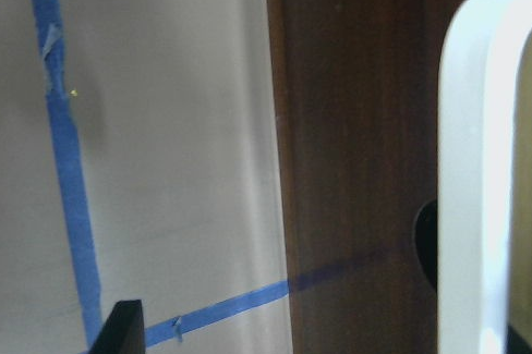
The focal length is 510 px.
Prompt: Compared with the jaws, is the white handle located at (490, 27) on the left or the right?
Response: Should be right.

